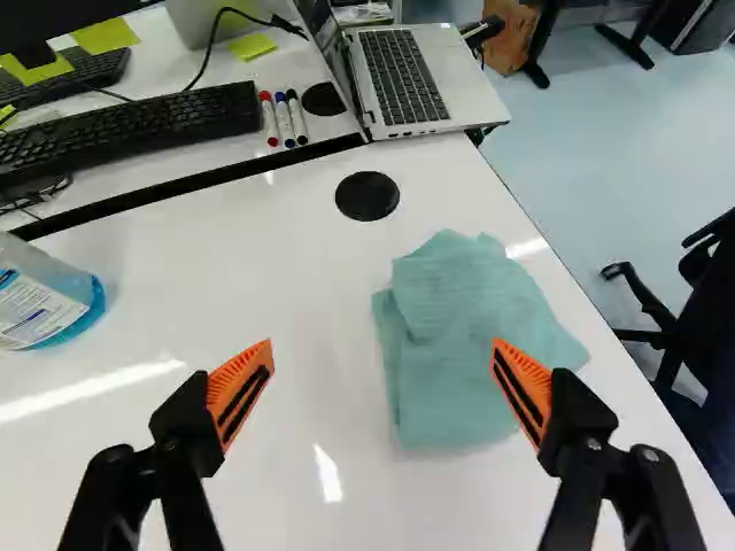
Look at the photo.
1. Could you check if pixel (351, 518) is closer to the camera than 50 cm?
yes
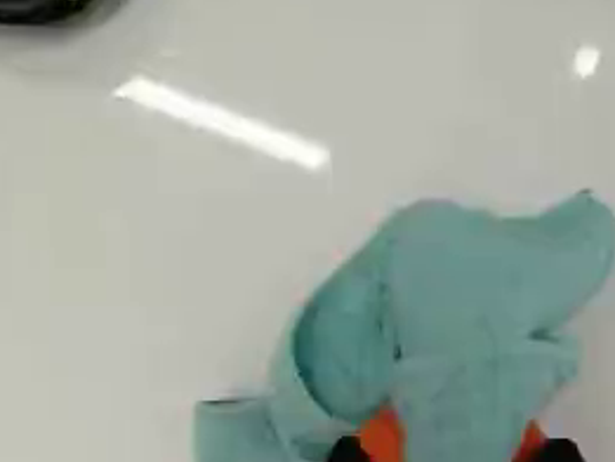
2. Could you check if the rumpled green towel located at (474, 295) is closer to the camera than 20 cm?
yes
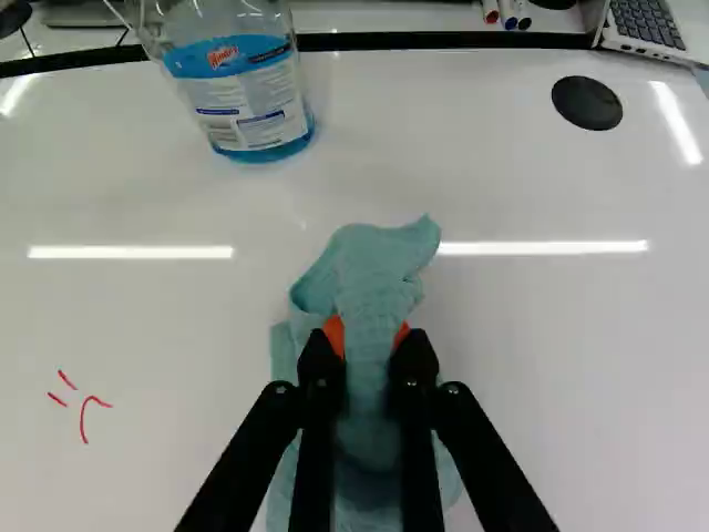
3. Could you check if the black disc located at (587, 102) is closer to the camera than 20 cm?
no
